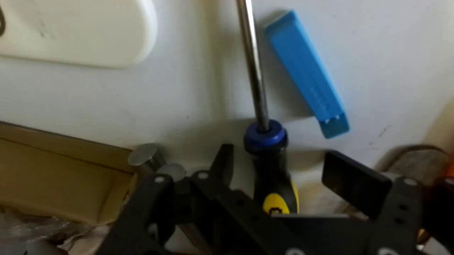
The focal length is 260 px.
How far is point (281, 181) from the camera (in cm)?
13.9
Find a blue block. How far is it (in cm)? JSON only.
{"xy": [287, 36], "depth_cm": 10.1}
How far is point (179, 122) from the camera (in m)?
0.15
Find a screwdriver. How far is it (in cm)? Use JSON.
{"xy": [265, 135], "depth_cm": 12.5}
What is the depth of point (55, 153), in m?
0.17
